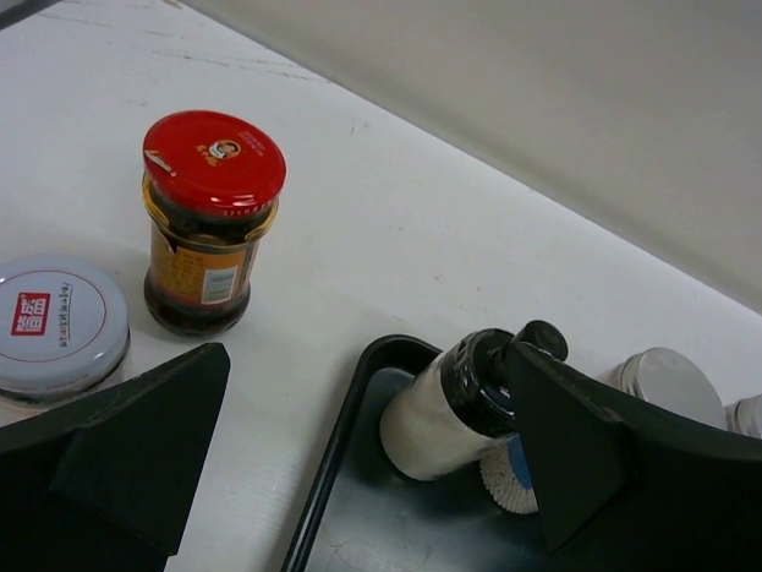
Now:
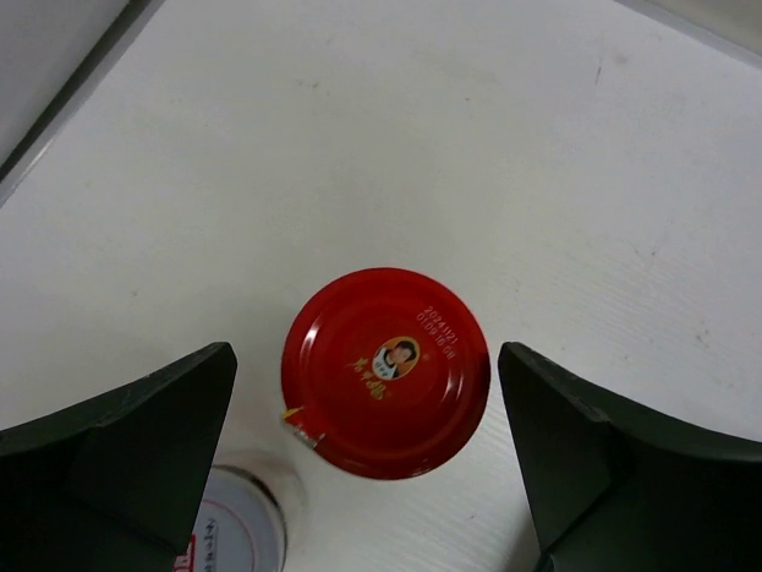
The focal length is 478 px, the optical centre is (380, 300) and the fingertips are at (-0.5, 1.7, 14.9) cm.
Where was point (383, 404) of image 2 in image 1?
[215, 168]
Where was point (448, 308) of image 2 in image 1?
[258, 134]
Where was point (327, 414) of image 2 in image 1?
[178, 163]
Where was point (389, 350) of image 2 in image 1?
[220, 144]
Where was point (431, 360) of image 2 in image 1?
[247, 154]
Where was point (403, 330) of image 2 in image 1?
[230, 137]
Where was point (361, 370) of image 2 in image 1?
[201, 150]
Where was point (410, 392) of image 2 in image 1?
[233, 166]
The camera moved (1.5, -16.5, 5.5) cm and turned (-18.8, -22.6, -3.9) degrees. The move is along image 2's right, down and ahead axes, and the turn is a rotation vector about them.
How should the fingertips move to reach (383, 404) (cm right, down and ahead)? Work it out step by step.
Same point in image 1: (215, 168)
Lens distortion: small
With the camera's turn undone = (215, 168) rotated by (18.8, 22.6, 3.9) degrees = (417, -19)
Parallax in y = -19 - 404 = -423 px
Pixels from centre = -19 - 300 = -319 px
Depth = (focal length · move down - pixels from centre · move ahead) / parallax = (478 · (-16.5) - (-319) · 5.5) / (-423) = (-7887 - (-1754.5)) / (-423) = -6132.5 / (-423) = 14.5 cm
Right of the camera = (x - centre x) · depth / focal length = (383 - 380) · 14.5 / 478 = 0.1 cm
Down from the camera = (y - centre y) · depth / focal length = (404 - 300) · 14.5 / 478 = 3.2 cm
Offset = (right, down, depth) - fingertips = (0.1, 3.2, 14.5) - (-0.5, 1.7, 14.9) = (0.6, 1.5, -0.4) cm
Between the fingers? yes
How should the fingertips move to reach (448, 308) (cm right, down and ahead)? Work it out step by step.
Same point in image 1: (258, 134)
Lens distortion: small
With the camera's turn undone = (258, 134) rotated by (18.8, 22.6, 3.9) degrees = (466, -71)
Parallax in y = -71 - 308 = -379 px
Pixels from centre = -71 - 300 = -371 px
Depth = (focal length · move down - pixels from centre · move ahead) / parallax = (478 · (-16.5) - (-371) · 5.5) / (-379) = (-7887 - (-2040.5)) / (-379) = -5846.5 / (-379) = 15.4 cm
Right of the camera = (x - centre x) · depth / focal length = (448 - 380) · 15.4 / 478 = 2.2 cm
Down from the camera = (y - centre y) · depth / focal length = (308 - 300) · 15.4 / 478 = 0.3 cm
Offset = (right, down, depth) - fingertips = (2.2, 0.3, 15.4) - (-0.5, 1.7, 14.9) = (2.7, -1.4, 0.5) cm
Between the fingers? maybe
